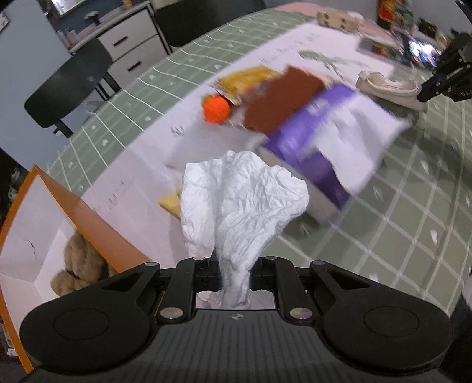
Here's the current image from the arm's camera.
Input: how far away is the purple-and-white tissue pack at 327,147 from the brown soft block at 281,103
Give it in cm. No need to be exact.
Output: 13 cm
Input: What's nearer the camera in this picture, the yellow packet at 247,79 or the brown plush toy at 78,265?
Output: the brown plush toy
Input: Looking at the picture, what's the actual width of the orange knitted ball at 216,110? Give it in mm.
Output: 43 mm
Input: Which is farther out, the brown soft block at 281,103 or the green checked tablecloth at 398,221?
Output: the brown soft block
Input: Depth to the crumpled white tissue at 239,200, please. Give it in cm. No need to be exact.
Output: 14 cm
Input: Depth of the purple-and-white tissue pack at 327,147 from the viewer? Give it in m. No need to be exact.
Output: 0.16 m
